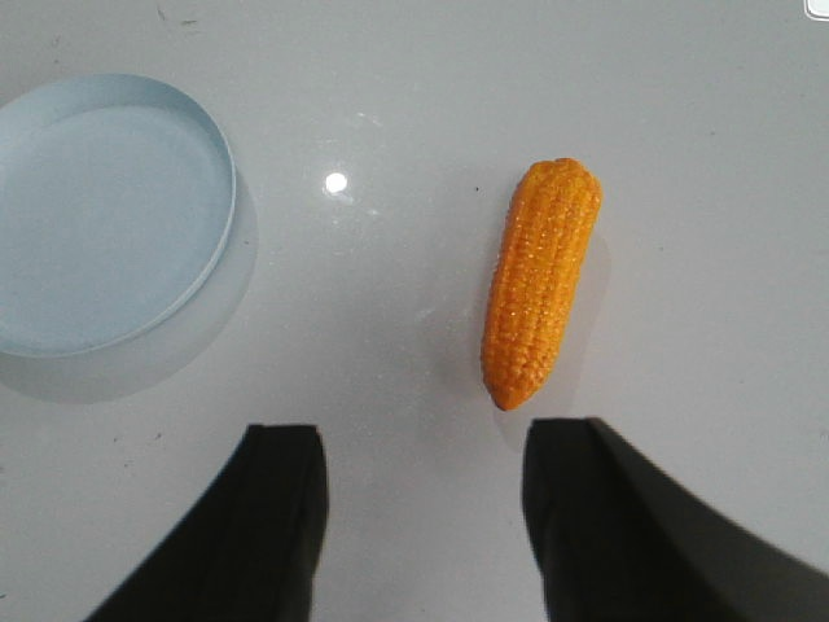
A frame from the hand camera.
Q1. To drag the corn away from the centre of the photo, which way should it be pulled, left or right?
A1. right

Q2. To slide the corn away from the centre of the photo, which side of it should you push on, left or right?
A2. left

